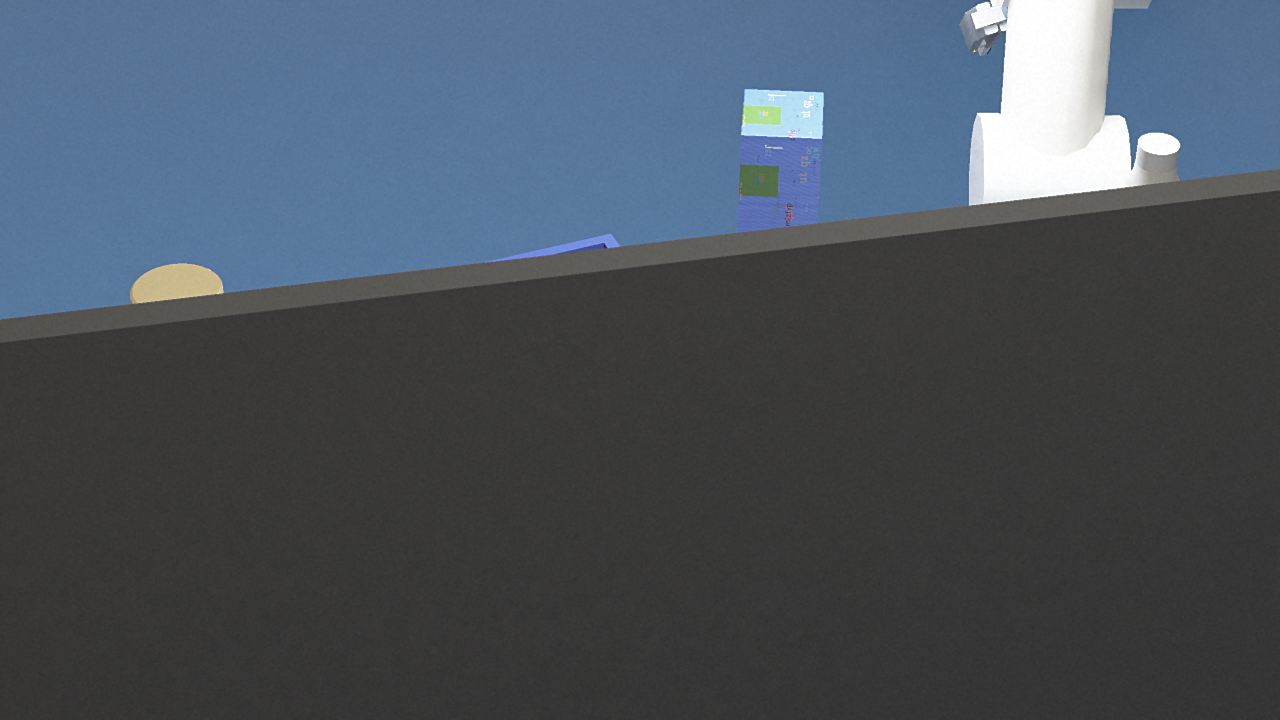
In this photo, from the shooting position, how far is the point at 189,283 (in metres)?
2.080

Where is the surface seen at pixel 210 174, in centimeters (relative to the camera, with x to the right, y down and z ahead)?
(-63.6, -27.5, 382.7)

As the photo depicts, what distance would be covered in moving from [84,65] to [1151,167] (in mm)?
2555

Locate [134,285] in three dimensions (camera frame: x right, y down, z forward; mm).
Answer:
(-406, -60, 2077)

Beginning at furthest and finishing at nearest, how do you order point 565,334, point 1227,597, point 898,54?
point 898,54
point 1227,597
point 565,334

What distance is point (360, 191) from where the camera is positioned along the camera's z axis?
3.792 metres

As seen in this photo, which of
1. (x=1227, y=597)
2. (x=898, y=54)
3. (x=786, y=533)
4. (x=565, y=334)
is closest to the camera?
(x=565, y=334)

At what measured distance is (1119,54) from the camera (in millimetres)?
4130

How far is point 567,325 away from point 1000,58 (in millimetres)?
2881

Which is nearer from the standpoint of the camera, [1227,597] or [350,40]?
[1227,597]

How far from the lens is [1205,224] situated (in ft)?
4.569

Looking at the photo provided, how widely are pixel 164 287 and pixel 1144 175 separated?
777 mm

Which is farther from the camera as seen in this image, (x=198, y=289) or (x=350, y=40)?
(x=350, y=40)

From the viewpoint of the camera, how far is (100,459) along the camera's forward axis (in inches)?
52.20

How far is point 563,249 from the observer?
6.913ft

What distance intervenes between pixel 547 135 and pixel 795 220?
1.832 meters

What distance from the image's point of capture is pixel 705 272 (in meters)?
1.339

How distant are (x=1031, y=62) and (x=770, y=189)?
0.768 feet

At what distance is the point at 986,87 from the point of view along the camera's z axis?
159.22 inches

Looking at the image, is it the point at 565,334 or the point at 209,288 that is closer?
the point at 565,334

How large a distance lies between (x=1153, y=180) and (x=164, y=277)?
788mm

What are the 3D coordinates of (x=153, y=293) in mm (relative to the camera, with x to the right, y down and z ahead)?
(-389, -53, 2068)

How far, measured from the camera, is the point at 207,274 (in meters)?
2.090
